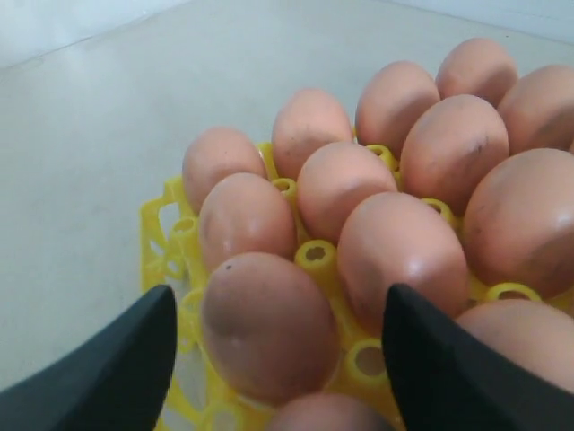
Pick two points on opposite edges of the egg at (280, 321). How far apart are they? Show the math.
Real size ≈ 3.9 cm
Edges: (207, 350), (328, 303)
Size in pixels = √((328 − 207)² + (350 − 303)²) = 130 px
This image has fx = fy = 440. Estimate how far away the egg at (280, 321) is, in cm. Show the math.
Distance from the camera = focal length × real size ÷ size in pixels = 440 × 3.9 ÷ 130 = 13.2 cm
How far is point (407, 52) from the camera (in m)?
0.41
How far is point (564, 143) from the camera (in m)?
0.19
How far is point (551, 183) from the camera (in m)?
0.14
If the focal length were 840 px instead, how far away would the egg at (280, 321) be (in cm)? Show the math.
Distance from the camera = focal length × real size ÷ size in pixels = 840 × 3.9 ÷ 130 = 25.2 cm
